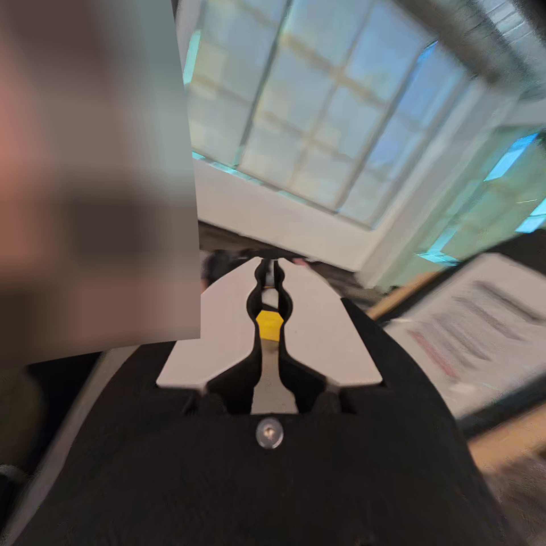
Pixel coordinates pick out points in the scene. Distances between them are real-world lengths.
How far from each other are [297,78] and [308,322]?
3205 millimetres

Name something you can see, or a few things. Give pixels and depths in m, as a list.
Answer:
- framed printed sheet (472, 330): 0.434 m

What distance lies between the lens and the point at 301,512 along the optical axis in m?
0.040

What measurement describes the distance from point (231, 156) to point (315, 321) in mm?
3047

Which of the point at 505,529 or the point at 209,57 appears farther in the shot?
the point at 209,57

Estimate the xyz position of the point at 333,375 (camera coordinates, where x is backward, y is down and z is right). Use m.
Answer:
(-0.066, 0.030, 0.018)

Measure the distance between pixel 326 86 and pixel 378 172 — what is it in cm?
127.1

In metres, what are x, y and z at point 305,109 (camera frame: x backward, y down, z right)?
(-2.636, -1.884, 0.371)

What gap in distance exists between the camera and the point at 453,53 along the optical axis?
2.544 metres

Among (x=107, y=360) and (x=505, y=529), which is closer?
(x=505, y=529)

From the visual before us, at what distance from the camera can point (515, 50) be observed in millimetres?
2012

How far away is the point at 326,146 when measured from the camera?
2.879 m

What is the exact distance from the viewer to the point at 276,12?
2.180 meters

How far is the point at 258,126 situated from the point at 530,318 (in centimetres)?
292.2

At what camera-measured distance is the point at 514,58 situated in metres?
2.085

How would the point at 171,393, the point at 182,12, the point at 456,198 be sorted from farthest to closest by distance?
the point at 456,198 > the point at 182,12 > the point at 171,393

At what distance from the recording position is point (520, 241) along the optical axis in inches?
19.26

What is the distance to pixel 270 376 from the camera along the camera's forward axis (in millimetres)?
519
